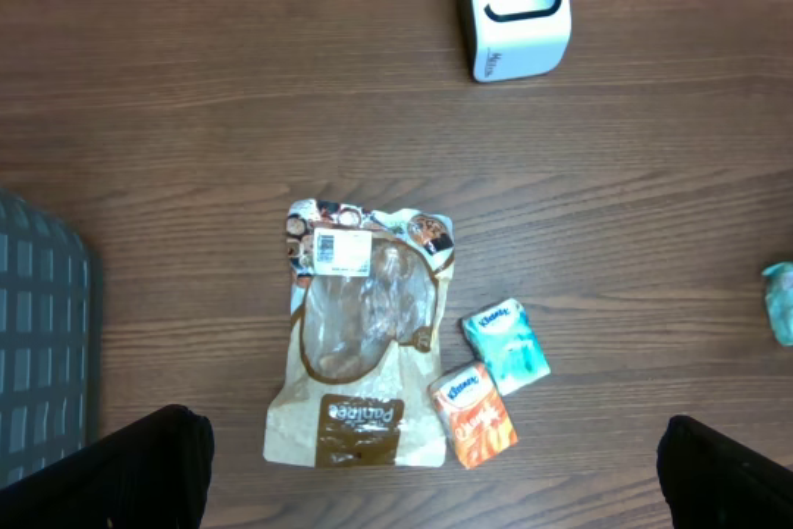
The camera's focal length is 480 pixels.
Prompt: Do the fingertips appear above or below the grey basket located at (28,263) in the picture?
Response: below

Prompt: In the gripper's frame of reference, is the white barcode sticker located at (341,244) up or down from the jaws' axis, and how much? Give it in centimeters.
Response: 9.2 down

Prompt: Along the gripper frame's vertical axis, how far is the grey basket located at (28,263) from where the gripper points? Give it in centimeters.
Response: 6.3 down

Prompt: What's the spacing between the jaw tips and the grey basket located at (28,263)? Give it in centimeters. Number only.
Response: 34.4

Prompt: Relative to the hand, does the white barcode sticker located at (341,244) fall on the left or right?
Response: left

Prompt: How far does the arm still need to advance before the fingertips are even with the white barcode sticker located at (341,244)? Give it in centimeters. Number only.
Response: 30.5

